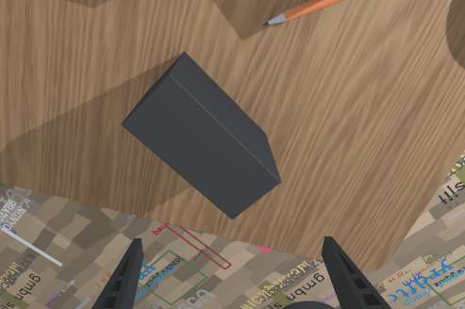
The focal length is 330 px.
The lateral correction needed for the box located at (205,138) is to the left.
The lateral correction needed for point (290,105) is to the right.
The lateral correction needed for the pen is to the right.
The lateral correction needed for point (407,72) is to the right.
